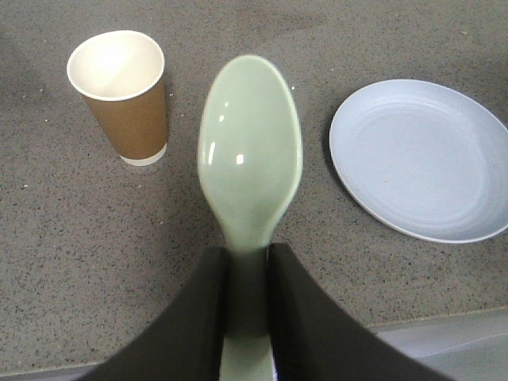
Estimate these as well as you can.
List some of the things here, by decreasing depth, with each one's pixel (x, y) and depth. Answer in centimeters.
- white plate: [427, 160], 46.6 cm
- brown paper cup: [117, 75], 41.1 cm

